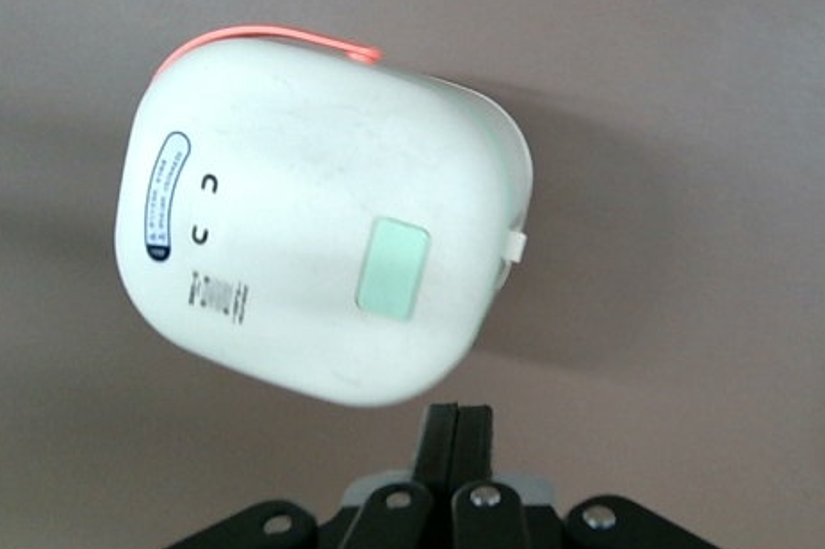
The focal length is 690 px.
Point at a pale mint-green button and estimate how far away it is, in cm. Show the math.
Location: (396, 250)
Opposite edges: (381, 313), (404, 224)
Size in the image = √((404 − 381)² + (313 − 224)²) = 92 px
Physical size ≈ 4.4 cm
Distance from the camera = focal length × physical size / size in the image = 690 × 4.4 / 92 = 33.0 cm
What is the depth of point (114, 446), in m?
0.57
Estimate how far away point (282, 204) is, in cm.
31.4
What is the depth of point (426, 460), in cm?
12.5
